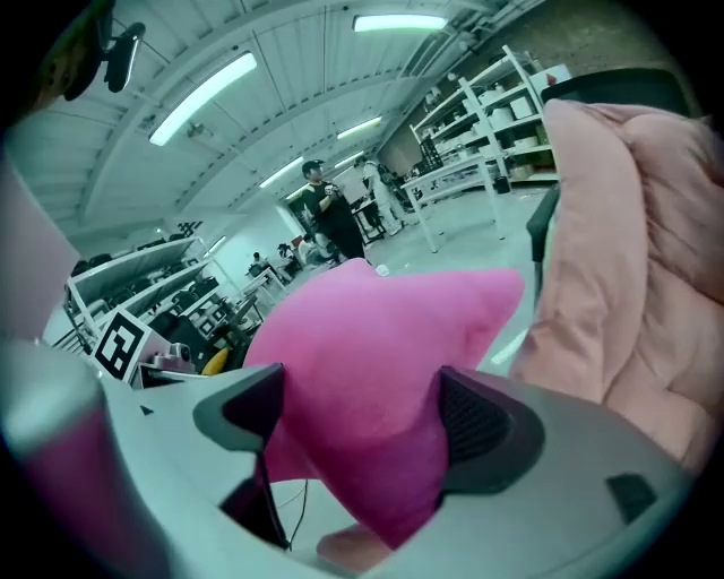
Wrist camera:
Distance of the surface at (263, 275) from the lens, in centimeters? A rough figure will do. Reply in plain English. The depth of the surface at (263, 275) is 307 centimeters.
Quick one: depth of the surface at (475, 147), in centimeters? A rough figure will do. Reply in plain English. The distance from the camera to the surface at (475, 147) is 223 centimeters.
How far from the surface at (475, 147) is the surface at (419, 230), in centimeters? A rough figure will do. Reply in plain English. The surface at (419, 230) and the surface at (475, 147) are 198 centimeters apart.
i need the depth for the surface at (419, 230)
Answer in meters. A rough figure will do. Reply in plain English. The camera is separated from the surface at (419, 230) by 2.62 meters.
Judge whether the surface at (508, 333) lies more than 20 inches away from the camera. Yes
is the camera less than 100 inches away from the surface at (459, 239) Yes
